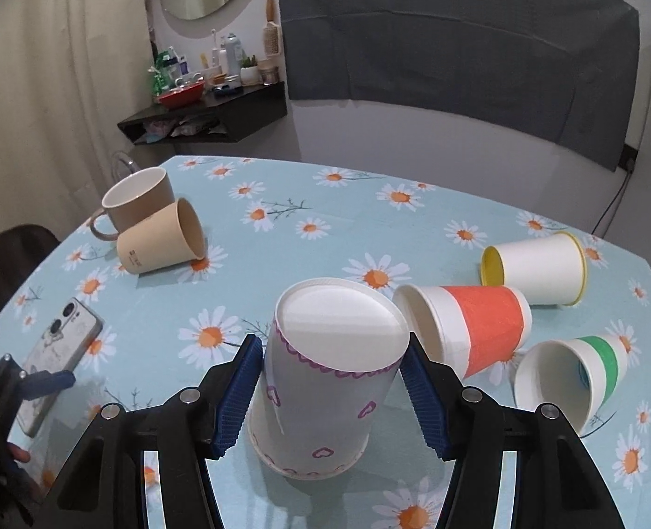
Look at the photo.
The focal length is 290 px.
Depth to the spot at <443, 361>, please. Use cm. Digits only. 14.2
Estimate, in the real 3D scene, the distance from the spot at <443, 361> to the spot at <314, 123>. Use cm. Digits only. 96.9
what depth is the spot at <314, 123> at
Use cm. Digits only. 93.2
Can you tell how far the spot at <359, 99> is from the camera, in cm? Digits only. 80.7
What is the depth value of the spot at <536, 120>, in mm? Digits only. 588
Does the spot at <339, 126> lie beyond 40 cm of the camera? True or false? True.
